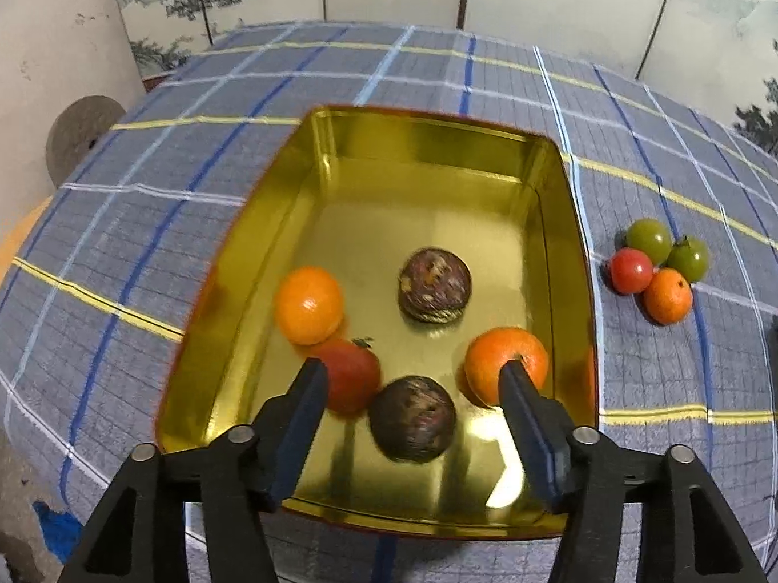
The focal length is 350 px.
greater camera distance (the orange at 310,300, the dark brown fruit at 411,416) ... orange
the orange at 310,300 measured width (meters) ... 0.03
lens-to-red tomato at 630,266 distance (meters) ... 0.19
